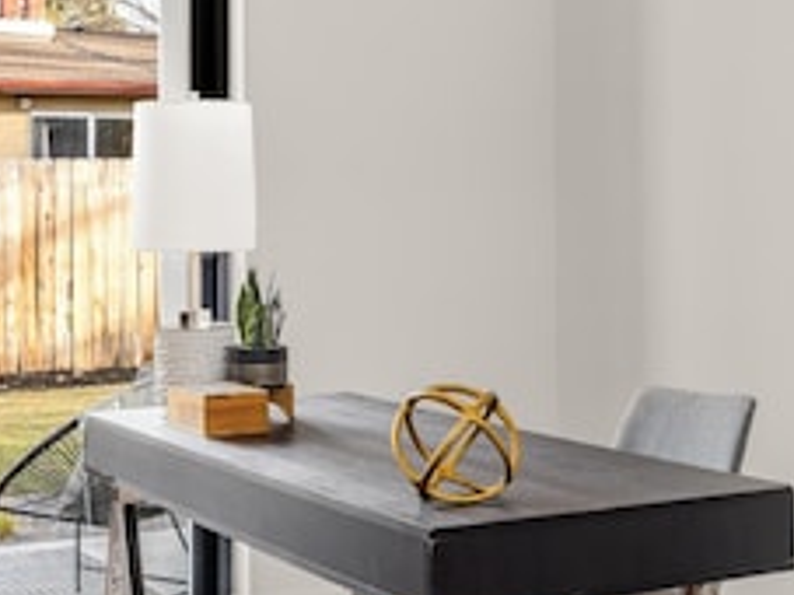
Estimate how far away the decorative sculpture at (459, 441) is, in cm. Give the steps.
Edges: (390, 444), (522, 444)
Actual size ≈ 17.2 cm
Size in pixels = 522 − 390 = 132 px
Focal length ≈ 1680 px
Depth = focal length × actual size / size in pixels = 1680 × 17.2 / 132 = 218.9 cm
